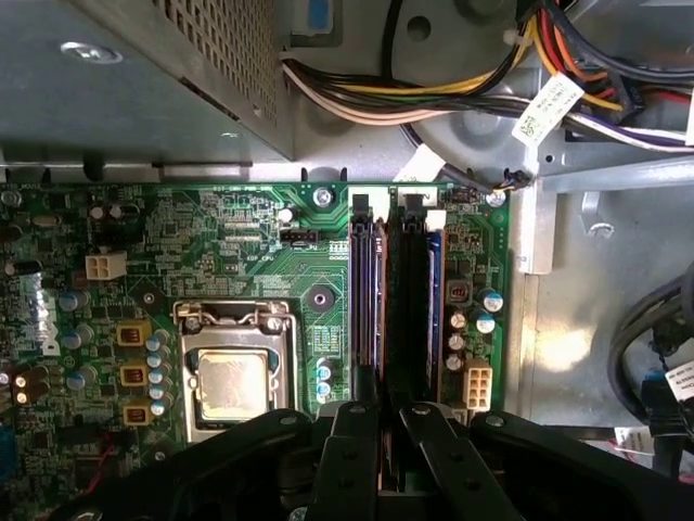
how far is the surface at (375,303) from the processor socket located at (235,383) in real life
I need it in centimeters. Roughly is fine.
roughly 8 centimeters

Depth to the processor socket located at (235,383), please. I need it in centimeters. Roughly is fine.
Depth: 19 centimeters.

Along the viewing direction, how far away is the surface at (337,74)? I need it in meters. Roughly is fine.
Close to 0.17 meters.

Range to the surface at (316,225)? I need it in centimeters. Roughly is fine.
Depth: 18 centimeters.

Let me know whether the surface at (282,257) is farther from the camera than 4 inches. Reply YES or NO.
YES

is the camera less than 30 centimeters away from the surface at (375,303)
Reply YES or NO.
YES

